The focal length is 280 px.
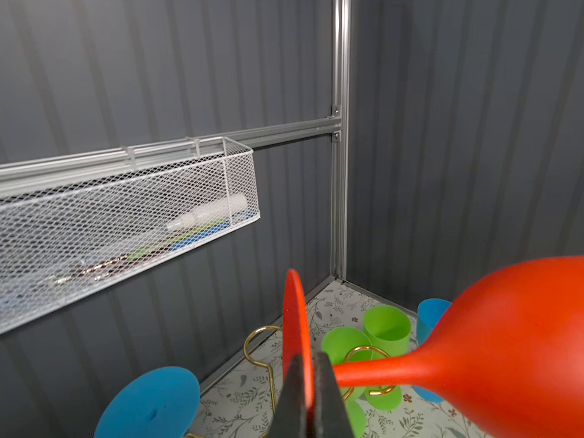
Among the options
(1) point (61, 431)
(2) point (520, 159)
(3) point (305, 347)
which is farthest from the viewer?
(2) point (520, 159)

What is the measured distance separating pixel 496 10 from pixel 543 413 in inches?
24.85

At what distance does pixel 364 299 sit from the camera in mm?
792

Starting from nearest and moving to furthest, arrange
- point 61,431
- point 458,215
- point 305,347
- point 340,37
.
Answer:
point 305,347 → point 61,431 → point 458,215 → point 340,37

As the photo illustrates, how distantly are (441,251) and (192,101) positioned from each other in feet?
2.094

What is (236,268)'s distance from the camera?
2.076 ft

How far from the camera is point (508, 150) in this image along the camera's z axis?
52.3 centimetres

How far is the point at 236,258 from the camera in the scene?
2.052 ft

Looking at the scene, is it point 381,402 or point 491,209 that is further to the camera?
point 491,209

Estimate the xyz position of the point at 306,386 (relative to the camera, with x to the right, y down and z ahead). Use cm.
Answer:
(0.4, 4.3, 7.8)

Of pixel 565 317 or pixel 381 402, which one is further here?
pixel 381 402

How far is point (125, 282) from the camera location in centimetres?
46.6

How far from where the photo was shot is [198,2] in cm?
43.6

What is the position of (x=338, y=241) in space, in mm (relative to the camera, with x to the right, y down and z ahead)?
(154, 68, 897)

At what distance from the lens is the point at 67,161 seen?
35.5 centimetres

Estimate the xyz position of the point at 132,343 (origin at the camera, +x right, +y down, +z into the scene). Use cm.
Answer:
(-27.2, 19.9, 49.9)

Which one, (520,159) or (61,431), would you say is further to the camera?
(520,159)

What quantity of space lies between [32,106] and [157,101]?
0.466 ft

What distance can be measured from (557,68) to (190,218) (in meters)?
0.649

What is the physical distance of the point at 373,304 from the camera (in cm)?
77.2

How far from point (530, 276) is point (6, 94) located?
0.489 meters

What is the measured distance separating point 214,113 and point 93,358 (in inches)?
16.54

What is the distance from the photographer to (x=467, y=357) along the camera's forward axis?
0.351 feet
